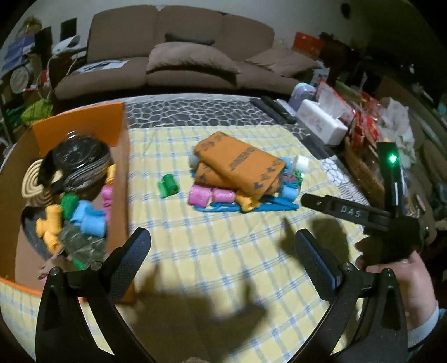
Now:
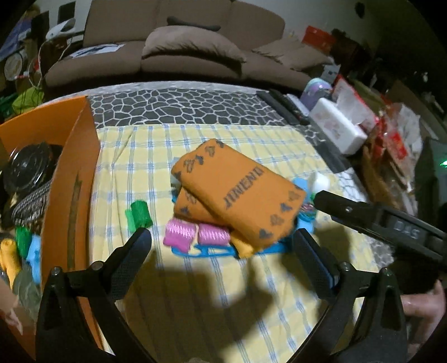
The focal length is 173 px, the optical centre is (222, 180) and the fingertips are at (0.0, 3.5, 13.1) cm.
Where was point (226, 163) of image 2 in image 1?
[229, 145]
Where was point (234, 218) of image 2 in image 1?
[237, 178]
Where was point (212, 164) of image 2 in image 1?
[220, 146]
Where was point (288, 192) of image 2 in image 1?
[272, 161]
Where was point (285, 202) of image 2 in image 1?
[270, 167]
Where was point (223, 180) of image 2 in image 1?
[228, 154]
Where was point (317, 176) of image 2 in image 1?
[299, 157]
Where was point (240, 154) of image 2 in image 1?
[238, 140]
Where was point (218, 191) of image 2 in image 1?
[225, 161]
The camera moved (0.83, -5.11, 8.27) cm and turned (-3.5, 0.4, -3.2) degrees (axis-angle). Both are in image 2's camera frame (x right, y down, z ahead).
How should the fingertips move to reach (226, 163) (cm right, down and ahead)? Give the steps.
In image 1: (229, 145)
Lens distortion: small
Without the rotation = (229, 145) rotated by (3.5, -0.4, 3.2) degrees = (230, 134)
Parallax in y = 134 − 163 = -29 px
Pixels from centre = 134 − 180 = -46 px
Depth = (focal length × move down − pixels from centre × move ahead) ÷ parallax = (173 × (-5.11) − (-46) × 8.27) ÷ (-29) = (-884.03 − (-380.42)) ÷ (-29) = -503.61 ÷ (-29) = 17.4 cm
Right of the camera = (x − centre x) × depth ÷ focal length = (226 − 222) × 17.4 ÷ 173 = 0.4 cm
Down from the camera = (y − centre y) × depth ÷ focal length = (163 − 180) × 17.4 ÷ 173 = -1.7 cm
Offset = (right, down, depth) − fingertips = (0.4, -1.7, 17.4) − (0.0, 3.5, 13.1) = (0.4, -5.2, 4.3) cm
Between the fingers? no
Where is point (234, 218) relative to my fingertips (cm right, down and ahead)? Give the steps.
In image 1: (237, 178)
Lens distortion: small
Without the rotation = (237, 178) rotated by (3.5, -0.4, 3.2) degrees = (236, 168)
Parallax in y = 168 − 218 = -50 px
Pixels from centre = 168 − 180 = -12 px
Depth = (focal length × move down − pixels from centre × move ahead) ÷ parallax = (173 × (-5.11) − (-12) × 8.27) ÷ (-50) = (-884.03 − (-99.24)) ÷ (-50) = -784.79 ÷ (-50) = 15.7 cm
Right of the camera ≈ 1.1 cm
Down from the camera ≈ 3.6 cm
Offset = (right, down, depth) − fingertips = (1.1, 3.6, 15.7) − (0.0, 3.5, 13.1) = (1.1, 0.1, 2.6) cm
Between the fingers? no
